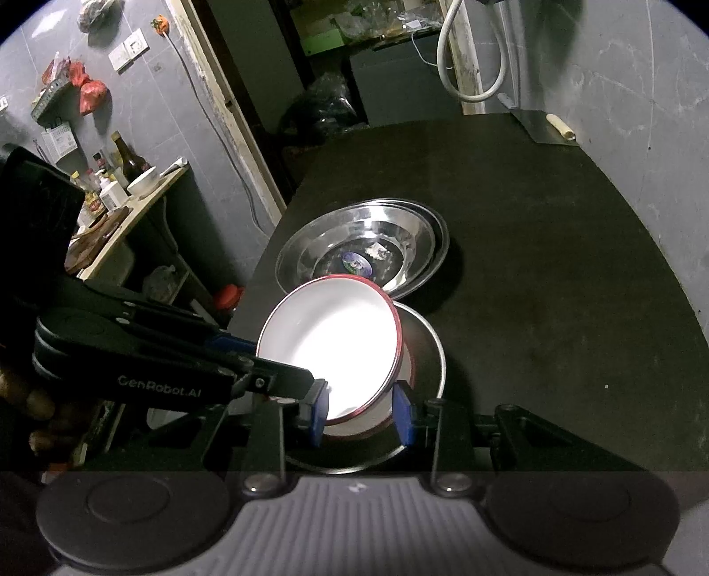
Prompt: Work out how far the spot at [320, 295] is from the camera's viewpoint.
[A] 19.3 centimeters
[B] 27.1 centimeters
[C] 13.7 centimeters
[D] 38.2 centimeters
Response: A

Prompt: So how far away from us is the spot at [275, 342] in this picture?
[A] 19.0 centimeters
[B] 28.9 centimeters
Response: A

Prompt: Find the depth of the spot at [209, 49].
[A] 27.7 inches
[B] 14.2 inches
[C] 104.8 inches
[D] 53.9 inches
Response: A

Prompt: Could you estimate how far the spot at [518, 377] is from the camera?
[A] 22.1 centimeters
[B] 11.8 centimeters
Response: A

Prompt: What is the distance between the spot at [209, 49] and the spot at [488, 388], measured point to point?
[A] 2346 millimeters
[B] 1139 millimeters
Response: B

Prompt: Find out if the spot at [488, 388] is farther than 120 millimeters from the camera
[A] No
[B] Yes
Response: B

